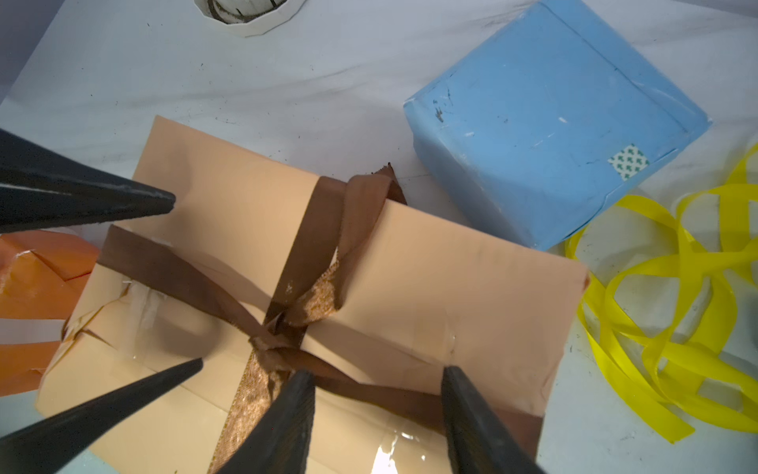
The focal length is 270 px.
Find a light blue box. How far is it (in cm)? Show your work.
Location: (554, 123)
Edge pixels: (488, 38), (613, 203)
Size in pixels = √((613 − 488)² + (203 − 38)²) = 207 px
True size ≈ 13.4 cm
Distance = focal length × true size / size in pixels = 270 × 13.4 / 207 = 17.5 cm
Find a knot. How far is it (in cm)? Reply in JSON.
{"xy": [278, 344], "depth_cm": 11.9}
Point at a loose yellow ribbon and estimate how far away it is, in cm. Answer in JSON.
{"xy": [677, 307], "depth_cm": 18.7}
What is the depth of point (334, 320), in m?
0.120
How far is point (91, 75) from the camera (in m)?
0.367
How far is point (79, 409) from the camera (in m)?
0.085
